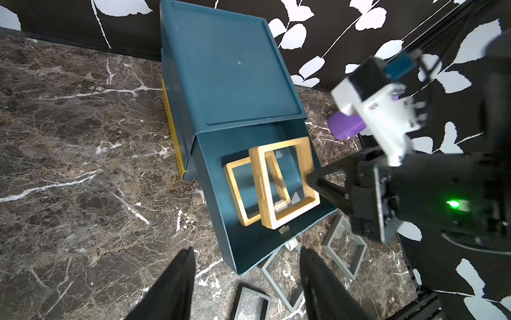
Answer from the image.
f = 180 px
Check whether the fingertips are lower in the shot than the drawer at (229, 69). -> yes
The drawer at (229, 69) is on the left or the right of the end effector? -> left
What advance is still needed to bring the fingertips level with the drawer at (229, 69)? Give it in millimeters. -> 222
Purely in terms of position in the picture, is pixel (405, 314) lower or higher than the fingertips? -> lower
